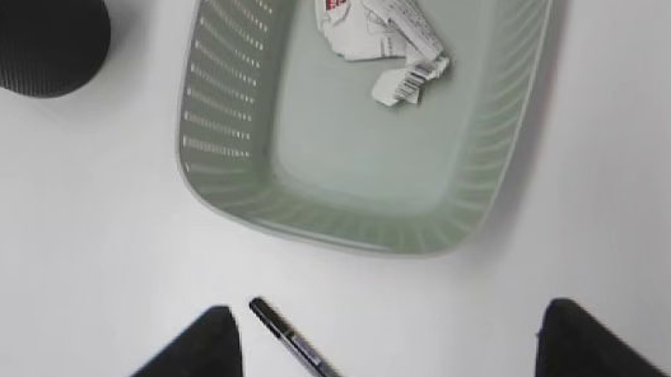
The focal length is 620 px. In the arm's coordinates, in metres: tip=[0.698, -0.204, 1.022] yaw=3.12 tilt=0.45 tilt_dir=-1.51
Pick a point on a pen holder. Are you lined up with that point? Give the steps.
Pen holder: at (47, 17)
Going straight down, the gripper lands at: (399, 271)
Gap right in the image ≈ -0.170 m
Gap up in the image ≈ 0.130 m
Image right, in the arm's axes = (cos(yaw), sin(yaw)) = (cos(3.12), sin(3.12)) = (-1.000, 0.022)
Image up, in the arm's axes = (-sin(yaw), cos(yaw)) = (-0.022, -1.000)
Move = gap right × image right + gap up × image up = -0.170 × (-1.000, 0.022) + 0.130 × (-0.022, -1.000) = (0.167, -0.134) m
Goal = tip + move = (0.698, -0.204) + (0.167, -0.134) = (0.865, -0.338) m
Length of the move = √(0.167² + (-0.134)²) = 0.214 m
Lined up (within 0.02 m)? 0.214 ≥ 0.02, so no
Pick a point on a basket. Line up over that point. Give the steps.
Basket: at (290, 150)
Going straight down, the gripper lands at: (399, 271)
Gap right in the image ≈ -0.063 m
Gap up in the image ≈ 0.072 m
Image right, in the arm's axes = (cos(yaw), sin(yaw)) = (cos(3.12), sin(3.12)) = (-1.000, 0.022)
Image up, in the arm's axes = (-sin(yaw), cos(yaw)) = (-0.022, -1.000)
Move = gap right × image right + gap up × image up = -0.063 × (-1.000, 0.022) + 0.072 × (-0.022, -1.000) = (0.061, -0.073) m
Goal = tip + move = (0.698, -0.204) + (0.061, -0.073) = (0.759, -0.277) m
Length of the move = √(0.061² + (-0.073)²) = 0.095 m
Lined up to begin with (within 0.02 m)? 0.095 ≥ 0.02, so no
